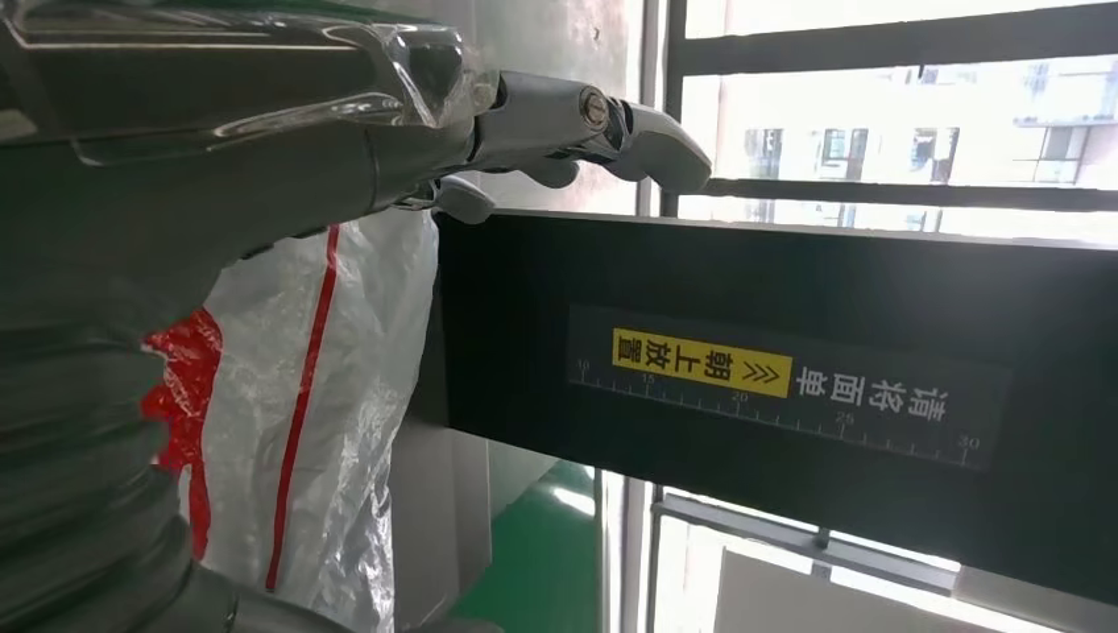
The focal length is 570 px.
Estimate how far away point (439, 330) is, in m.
0.380
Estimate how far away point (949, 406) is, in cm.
25.2
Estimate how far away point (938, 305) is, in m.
0.247
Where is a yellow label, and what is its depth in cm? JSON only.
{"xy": [746, 369], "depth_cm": 29.2}
